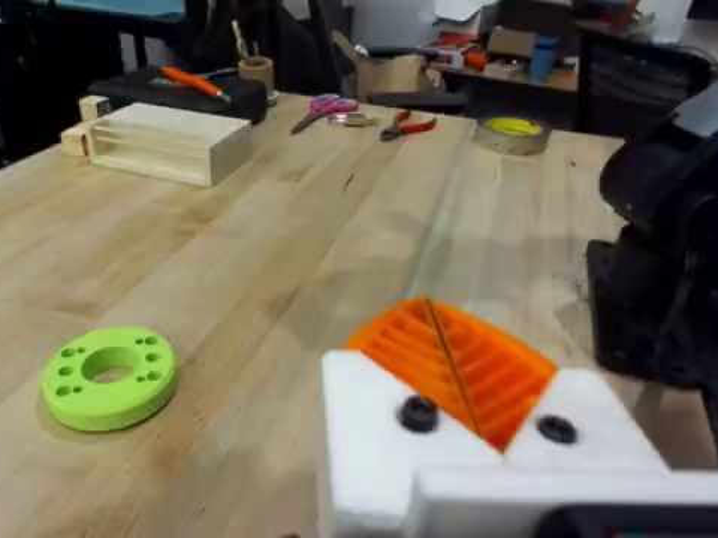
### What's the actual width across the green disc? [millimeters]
84

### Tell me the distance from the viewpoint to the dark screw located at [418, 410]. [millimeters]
126

